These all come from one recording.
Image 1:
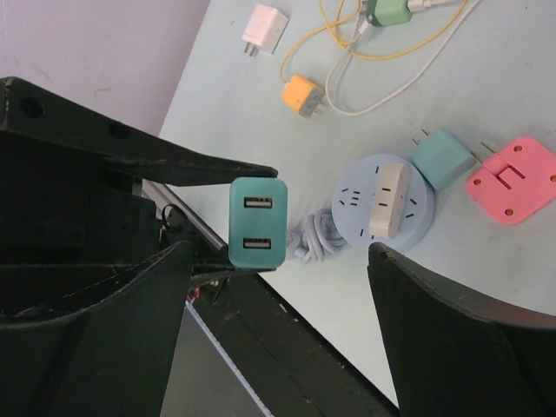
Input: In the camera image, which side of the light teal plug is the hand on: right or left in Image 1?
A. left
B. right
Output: A
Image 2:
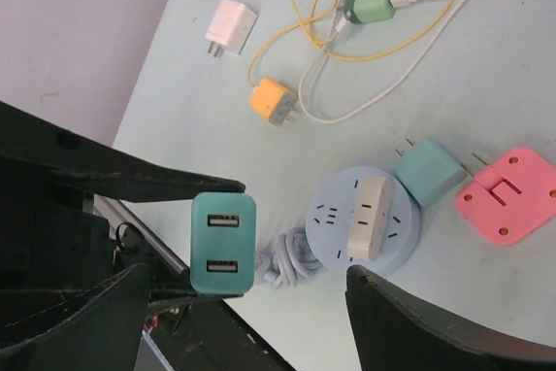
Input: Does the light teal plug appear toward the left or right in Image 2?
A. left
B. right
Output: B
